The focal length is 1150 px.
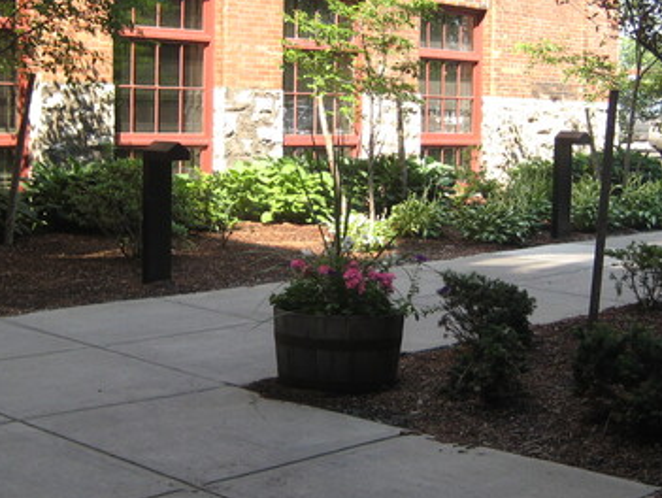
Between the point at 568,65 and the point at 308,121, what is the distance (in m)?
5.61

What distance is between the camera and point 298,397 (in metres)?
6.62

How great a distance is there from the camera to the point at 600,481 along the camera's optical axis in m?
5.16

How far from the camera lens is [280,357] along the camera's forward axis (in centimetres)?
677

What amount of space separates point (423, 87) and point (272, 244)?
234 inches

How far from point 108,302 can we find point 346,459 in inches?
181

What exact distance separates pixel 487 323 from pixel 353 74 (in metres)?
8.58

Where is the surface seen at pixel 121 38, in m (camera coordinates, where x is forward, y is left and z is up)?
(12.06, 2.21, 2.22)

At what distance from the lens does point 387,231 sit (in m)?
12.9

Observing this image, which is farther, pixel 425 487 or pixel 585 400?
pixel 585 400

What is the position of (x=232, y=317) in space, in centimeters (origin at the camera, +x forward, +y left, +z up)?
(901, 77, -54)

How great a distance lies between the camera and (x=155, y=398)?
6575 millimetres

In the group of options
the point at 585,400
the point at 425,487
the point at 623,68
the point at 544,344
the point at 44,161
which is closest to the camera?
the point at 425,487

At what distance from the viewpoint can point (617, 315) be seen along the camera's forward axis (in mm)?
8709

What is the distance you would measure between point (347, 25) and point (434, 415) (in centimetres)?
905

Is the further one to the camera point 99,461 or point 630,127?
point 630,127

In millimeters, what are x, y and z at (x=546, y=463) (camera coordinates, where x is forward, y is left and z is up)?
(5433, -1018, -1013)

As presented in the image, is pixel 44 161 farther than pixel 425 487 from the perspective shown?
Yes

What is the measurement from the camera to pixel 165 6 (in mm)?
13653

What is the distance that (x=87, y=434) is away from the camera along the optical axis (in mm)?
5826

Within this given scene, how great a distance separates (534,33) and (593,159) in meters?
2.87

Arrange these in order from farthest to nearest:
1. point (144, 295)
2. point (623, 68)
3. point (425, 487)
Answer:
point (623, 68) → point (144, 295) → point (425, 487)

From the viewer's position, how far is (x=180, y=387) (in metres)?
6.84
